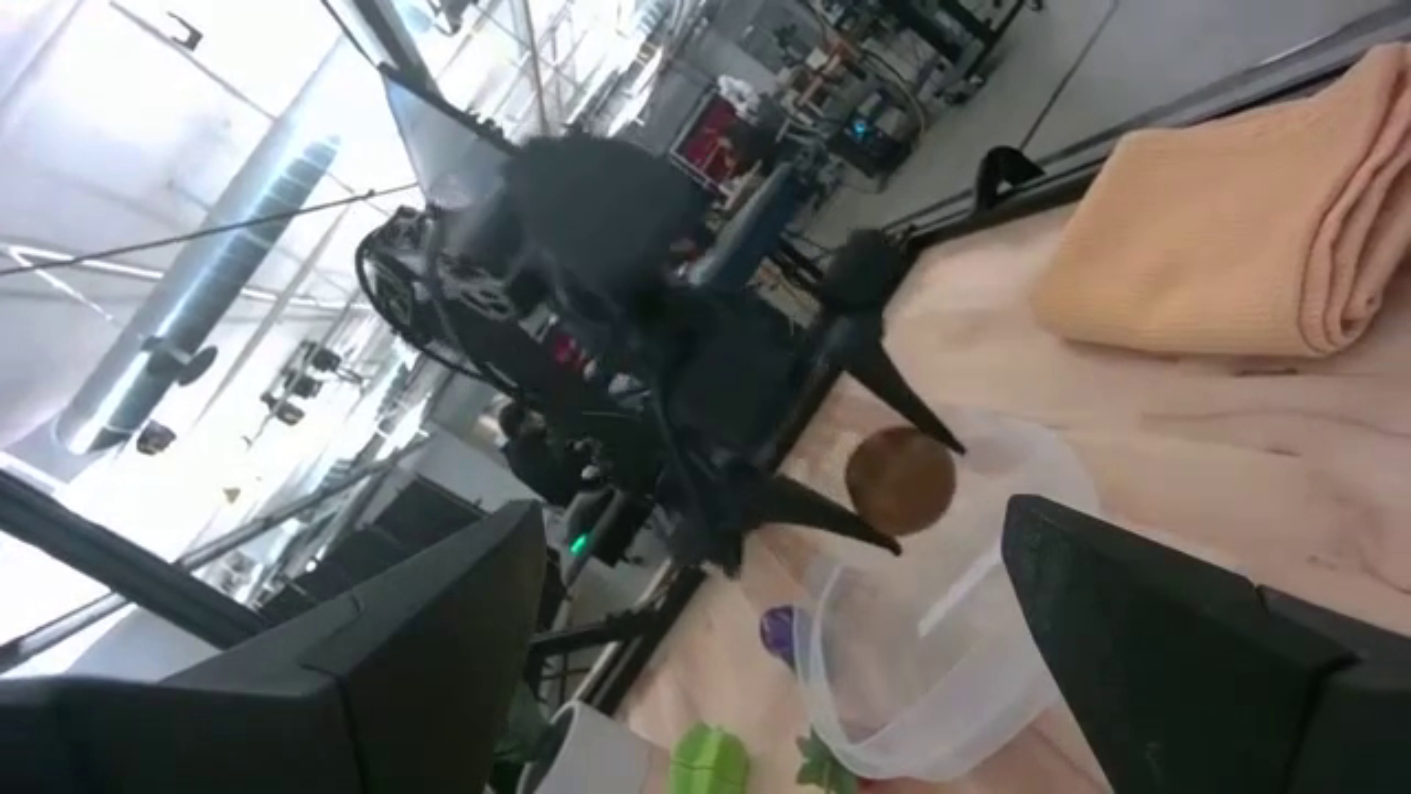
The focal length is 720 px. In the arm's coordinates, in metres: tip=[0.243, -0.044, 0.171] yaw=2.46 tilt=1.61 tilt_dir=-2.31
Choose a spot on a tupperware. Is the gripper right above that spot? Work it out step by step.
Tupperware: at (949, 640)
Spot straight below the gripper: below the image
Gap right in the image ~ -0.064 m
Gap up in the image ~ 0.214 m
Image right, in the arm's axes = (cos(yaw), sin(yaw)) = (cos(2.46), sin(2.46)) = (-0.777, 0.630)
Image up, in the arm's axes = (-sin(yaw), cos(yaw)) = (-0.630, -0.777)
Move = gap right * image right + gap up * image up = -0.064 * (-0.777, 0.630) + 0.214 * (-0.630, -0.777) = (-0.085, -0.207) m
New position = tip + move = (0.243, -0.044) + (-0.085, -0.207) = (0.158, -0.251) m
Distance to move = sqrt((-0.085)**2 + (-0.207)**2) = 0.224 m
Lined up (within 0.02 m)? 0.224 >= 0.02, so no
